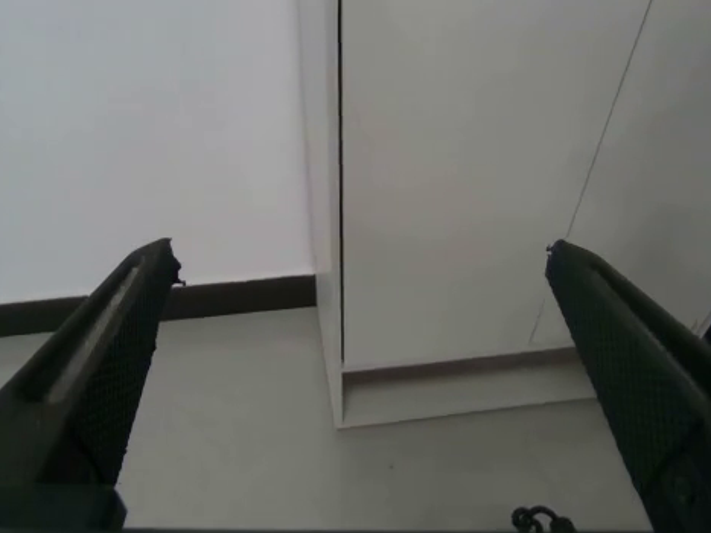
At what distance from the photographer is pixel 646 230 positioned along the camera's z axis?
19.72 inches

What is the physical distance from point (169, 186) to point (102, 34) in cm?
18.7

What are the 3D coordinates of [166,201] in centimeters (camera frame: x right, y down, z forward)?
(-25.1, -8.6, 64.4)

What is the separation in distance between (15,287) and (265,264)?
0.358 metres

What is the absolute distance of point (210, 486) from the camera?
572 mm

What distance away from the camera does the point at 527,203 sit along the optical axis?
0.453 m

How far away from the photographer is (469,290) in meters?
0.508

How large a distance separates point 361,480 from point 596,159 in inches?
16.67

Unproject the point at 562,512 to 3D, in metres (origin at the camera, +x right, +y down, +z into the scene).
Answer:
(0.231, 0.276, 0.566)

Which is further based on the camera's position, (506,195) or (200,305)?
(200,305)

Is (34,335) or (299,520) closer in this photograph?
(299,520)

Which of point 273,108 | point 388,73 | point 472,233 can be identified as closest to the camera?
point 388,73

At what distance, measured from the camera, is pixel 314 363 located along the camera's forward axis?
2.289ft

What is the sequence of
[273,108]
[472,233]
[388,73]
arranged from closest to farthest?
[388,73]
[472,233]
[273,108]

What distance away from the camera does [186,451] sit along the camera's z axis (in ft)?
1.975

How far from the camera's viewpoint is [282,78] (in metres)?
0.579

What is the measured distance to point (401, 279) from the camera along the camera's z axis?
18.87 inches

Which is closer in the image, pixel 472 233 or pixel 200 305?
pixel 472 233

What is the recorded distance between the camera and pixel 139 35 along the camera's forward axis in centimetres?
52.8

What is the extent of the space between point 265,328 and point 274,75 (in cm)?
35.4

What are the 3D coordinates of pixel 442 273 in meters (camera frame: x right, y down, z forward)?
(0.082, 0.007, 0.486)

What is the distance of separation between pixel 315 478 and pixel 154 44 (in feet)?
1.734

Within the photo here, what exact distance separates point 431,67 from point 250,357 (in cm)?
48.2
